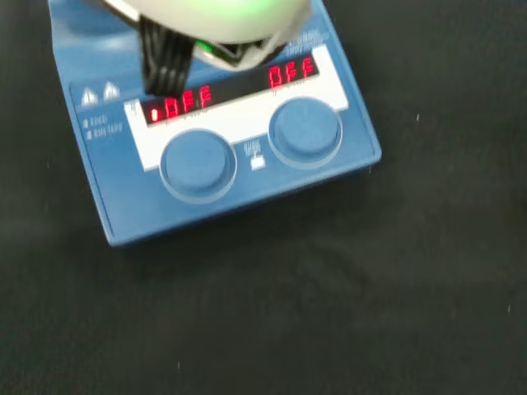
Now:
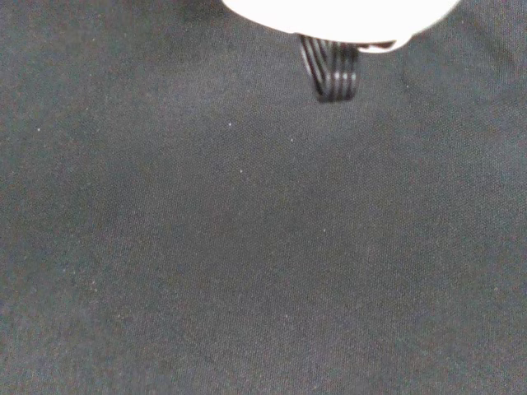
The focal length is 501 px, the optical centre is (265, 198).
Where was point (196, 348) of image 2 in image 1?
out of view
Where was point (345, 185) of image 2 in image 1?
out of view
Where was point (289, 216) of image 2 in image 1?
out of view
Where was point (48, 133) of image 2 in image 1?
out of view
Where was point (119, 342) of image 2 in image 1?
out of view
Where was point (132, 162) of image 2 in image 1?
out of view
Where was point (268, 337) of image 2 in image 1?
out of view
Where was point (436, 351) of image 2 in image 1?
out of view
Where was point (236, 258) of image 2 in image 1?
out of view
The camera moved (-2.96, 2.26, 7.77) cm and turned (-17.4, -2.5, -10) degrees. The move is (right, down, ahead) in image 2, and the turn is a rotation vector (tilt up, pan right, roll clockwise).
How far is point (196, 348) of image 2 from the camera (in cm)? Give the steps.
In image 1: out of view, so can't triangulate
Estimated depth ≈ 17.5 cm
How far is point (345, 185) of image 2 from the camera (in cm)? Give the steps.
In image 1: out of view, so can't triangulate
Estimated depth ≈ 18.7 cm
